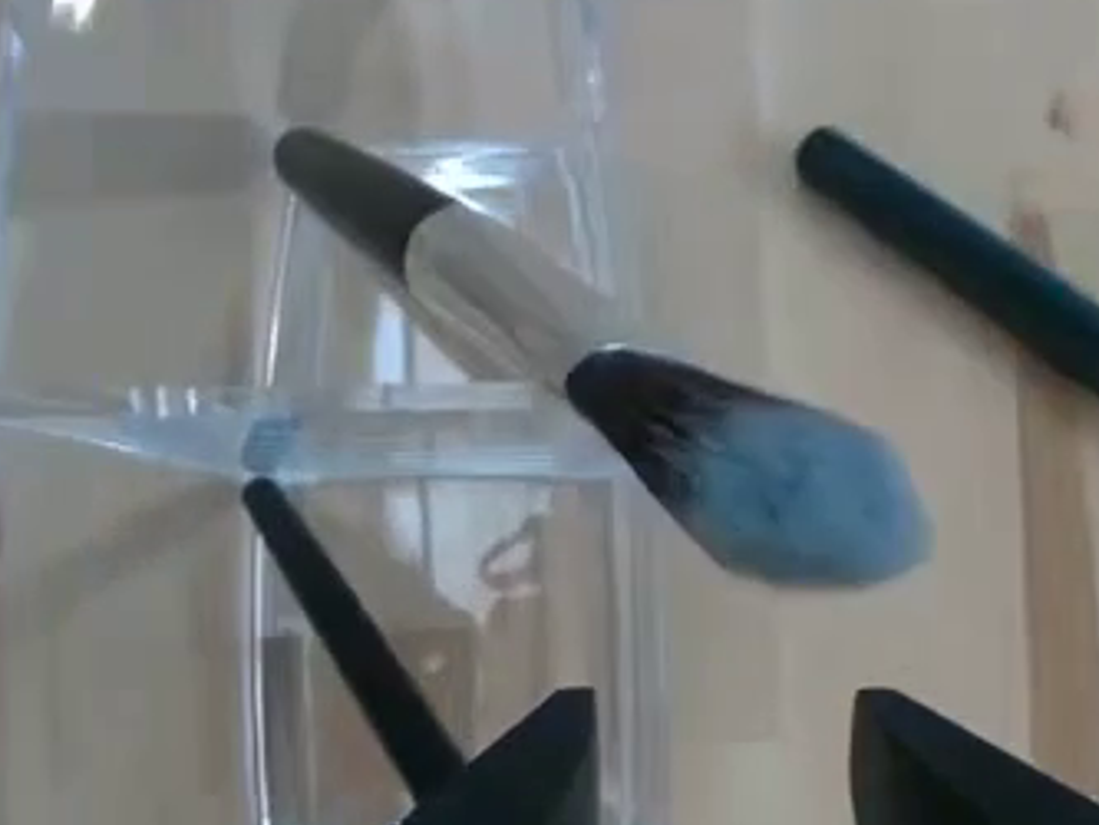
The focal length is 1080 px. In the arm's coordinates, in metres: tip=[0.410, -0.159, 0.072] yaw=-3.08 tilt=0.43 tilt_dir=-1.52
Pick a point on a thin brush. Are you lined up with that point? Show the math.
Thin brush: pixel (308, 565)
Going straight down, the gripper lands at: (696, 681)
Error right in the image ≈ -0.067 m
Error up in the image ≈ 0.020 m
Image right, in the arm's axes = (cos(yaw), sin(yaw)) = (cos(-3.08), sin(-3.08)) = (-0.998, -0.062)
Image up, in the arm's axes = (-sin(yaw), cos(yaw)) = (0.062, -0.998)
Move = error right · image right + error up · image up = -0.067 · (-0.998, -0.062) + 0.020 · (0.062, -0.998) = (0.068, -0.016) m
New position = tip + move = (0.410, -0.159) + (0.068, -0.016) = (0.478, -0.175) m
Distance to move = √(0.068² + (-0.016)²) = 0.070 m
Lined up (within 0.02 m)? 0.070 ≥ 0.02, so no
